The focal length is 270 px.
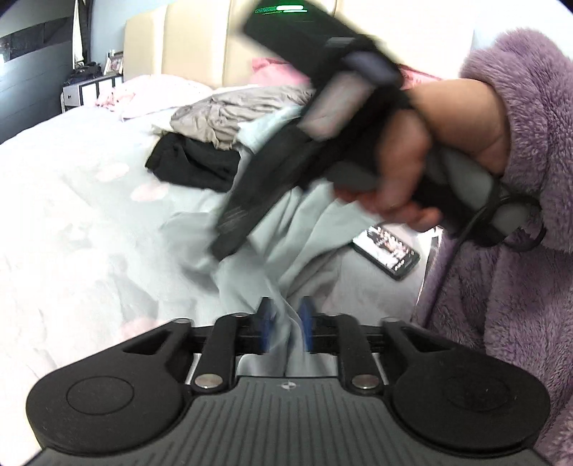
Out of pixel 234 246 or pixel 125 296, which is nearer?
pixel 234 246

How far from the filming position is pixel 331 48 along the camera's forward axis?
0.082 m

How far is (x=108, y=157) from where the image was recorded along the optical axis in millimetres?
507

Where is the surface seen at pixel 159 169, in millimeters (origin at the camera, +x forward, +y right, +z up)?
(427, -229, 126)

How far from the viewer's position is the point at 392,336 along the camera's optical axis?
0.268 ft

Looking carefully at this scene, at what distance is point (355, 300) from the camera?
278 mm

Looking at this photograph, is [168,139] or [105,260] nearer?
[105,260]

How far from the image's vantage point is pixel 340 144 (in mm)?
118

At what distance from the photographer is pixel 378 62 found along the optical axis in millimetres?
84

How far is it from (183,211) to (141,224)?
63 mm

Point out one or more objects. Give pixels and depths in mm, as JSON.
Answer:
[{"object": "shirt", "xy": [287, 247], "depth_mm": 318}, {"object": "phone", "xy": [389, 251], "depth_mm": 341}]

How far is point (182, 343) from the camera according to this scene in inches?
3.07

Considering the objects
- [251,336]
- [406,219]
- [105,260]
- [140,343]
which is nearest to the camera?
[140,343]

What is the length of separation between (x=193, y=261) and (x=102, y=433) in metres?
0.257

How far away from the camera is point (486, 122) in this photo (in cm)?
10.0

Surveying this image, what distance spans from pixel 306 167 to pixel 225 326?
0.077 metres

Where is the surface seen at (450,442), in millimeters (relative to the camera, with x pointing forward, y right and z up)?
(35, 33, -41)

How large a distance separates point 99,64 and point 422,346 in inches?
104.31
